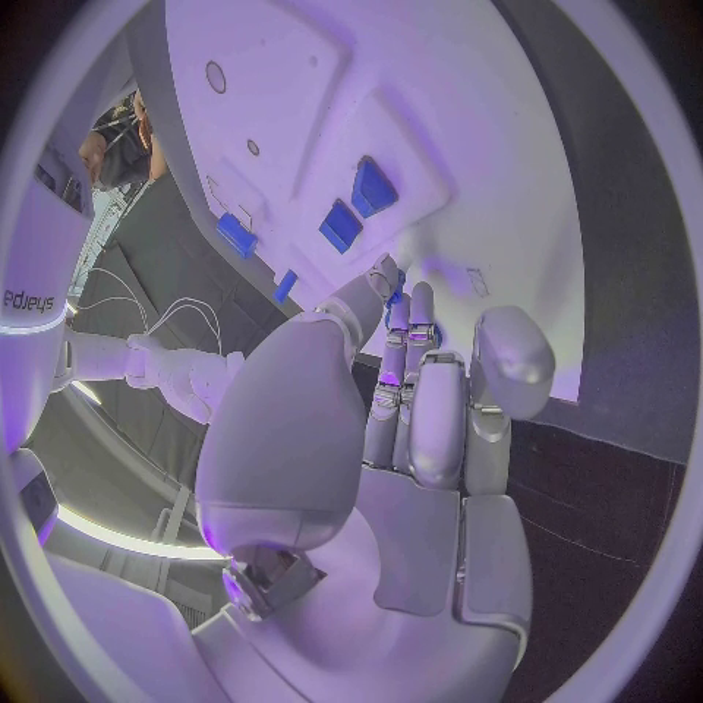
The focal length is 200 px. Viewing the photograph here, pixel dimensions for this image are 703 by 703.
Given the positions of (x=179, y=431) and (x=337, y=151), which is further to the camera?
(x=179, y=431)

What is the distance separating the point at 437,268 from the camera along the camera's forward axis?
0.117 metres

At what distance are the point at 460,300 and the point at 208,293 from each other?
135.9 centimetres

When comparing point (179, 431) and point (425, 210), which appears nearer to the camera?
point (425, 210)

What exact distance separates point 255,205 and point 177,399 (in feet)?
1.052

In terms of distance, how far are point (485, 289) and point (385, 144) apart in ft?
0.281

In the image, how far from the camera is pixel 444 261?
10.9cm

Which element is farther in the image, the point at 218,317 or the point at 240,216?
the point at 218,317

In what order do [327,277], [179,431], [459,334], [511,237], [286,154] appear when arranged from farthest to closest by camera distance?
[179,431]
[327,277]
[459,334]
[286,154]
[511,237]

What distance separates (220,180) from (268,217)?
0.064 m

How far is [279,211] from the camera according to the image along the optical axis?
170 millimetres

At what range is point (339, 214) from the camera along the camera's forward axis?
11.1 cm

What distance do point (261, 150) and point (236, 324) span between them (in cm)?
122.0

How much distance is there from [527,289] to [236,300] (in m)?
1.348

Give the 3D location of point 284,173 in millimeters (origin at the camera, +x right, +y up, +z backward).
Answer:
(-51, 106, -118)

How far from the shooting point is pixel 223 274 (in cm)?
105.4

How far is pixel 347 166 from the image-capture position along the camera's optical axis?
0.089 m

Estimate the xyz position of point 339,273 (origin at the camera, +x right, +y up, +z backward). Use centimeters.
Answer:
(-1.6, 6.6, -19.5)

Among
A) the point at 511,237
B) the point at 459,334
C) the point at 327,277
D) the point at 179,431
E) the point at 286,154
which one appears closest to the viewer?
the point at 511,237

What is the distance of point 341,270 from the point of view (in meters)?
0.187

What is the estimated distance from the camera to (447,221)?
88 mm

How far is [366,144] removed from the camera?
0.073 metres

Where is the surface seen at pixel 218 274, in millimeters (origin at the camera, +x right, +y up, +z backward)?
(-853, 399, -1042)
